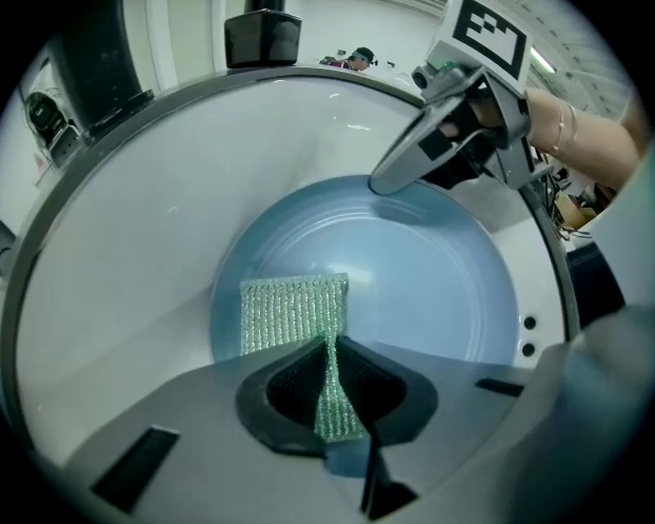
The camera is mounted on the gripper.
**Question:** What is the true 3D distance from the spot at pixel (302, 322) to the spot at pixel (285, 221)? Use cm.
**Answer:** 9 cm or so.

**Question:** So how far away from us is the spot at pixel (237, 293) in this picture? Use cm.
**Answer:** 13 cm.

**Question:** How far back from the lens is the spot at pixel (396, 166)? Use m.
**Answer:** Roughly 0.12 m.

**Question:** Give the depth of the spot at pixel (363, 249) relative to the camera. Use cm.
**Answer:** Roughly 14 cm from the viewpoint.

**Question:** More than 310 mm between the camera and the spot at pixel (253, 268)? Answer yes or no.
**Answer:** no

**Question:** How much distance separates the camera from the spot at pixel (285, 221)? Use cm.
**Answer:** About 14 cm.

